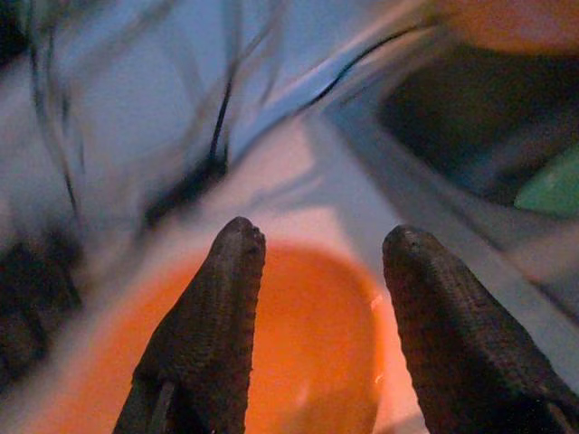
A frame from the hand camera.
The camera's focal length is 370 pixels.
Compared to point <441, 327>, how much farther from the lens is point <180, 132>?
40.3 centimetres
How far back from the lens is point <546, 238>?
14.7 centimetres
Point <313, 188> and point <225, 344>: which of them is farther from the lens?
Point <313, 188>
How far back from the lens is point <198, 290>?
7.2 centimetres
Checking: how far is point <213, 387> from my camera right now?
6.2 centimetres
